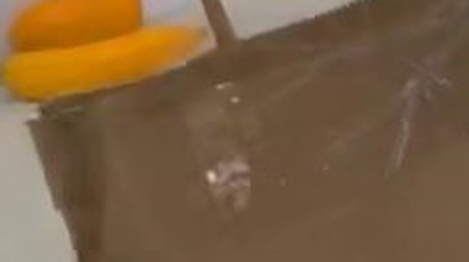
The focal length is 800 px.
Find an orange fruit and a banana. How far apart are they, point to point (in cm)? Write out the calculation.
Orange fruit: pixel (77, 11), depth ~ 66.3 cm
Banana: pixel (99, 61), depth ~ 60.7 cm
Offset in the image plane ~ 6.4 cm
Depth offset = 66.3 - 60.7 = 5.6 cm
Total distance = sqrt(offset in the image plane**2 + depth offset**2) = sqrt(6.4**2 + 5.6**2) = 8.5 cm
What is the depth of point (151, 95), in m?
0.238
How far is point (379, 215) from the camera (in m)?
0.252
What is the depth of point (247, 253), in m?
0.242
